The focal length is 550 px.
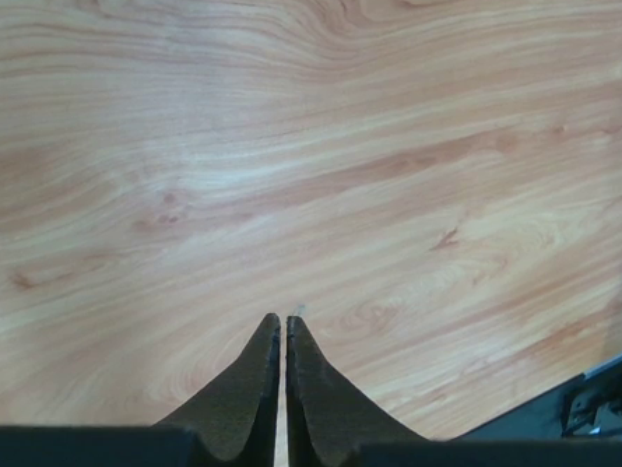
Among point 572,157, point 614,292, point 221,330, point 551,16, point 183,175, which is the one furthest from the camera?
point 614,292

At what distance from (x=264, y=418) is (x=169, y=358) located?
0.234m

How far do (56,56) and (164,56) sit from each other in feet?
0.147

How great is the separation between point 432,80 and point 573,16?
0.373 ft

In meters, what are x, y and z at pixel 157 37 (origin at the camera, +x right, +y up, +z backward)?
(-0.067, 0.085, -0.237)

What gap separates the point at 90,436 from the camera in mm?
32

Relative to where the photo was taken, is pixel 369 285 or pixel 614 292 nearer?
pixel 369 285

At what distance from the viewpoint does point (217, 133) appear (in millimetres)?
267

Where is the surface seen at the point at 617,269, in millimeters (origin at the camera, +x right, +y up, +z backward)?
(275, -32, -499)

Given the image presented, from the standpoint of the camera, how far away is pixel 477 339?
435 mm

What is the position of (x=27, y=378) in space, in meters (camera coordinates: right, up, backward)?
(-0.142, -0.073, -0.263)

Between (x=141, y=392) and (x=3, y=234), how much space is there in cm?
11.8

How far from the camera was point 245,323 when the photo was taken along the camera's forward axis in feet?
1.041

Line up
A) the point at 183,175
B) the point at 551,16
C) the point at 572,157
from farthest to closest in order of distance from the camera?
the point at 572,157 → the point at 551,16 → the point at 183,175

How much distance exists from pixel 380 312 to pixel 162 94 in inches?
8.06

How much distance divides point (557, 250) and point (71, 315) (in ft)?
1.190

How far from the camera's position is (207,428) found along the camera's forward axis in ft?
0.241

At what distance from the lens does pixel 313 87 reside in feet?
0.928

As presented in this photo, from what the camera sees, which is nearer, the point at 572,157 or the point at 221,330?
the point at 221,330

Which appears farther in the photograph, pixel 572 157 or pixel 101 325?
pixel 572 157

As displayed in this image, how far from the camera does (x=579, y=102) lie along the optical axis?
38.8 centimetres

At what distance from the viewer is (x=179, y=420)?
0.255 feet

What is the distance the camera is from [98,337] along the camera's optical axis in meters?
0.274
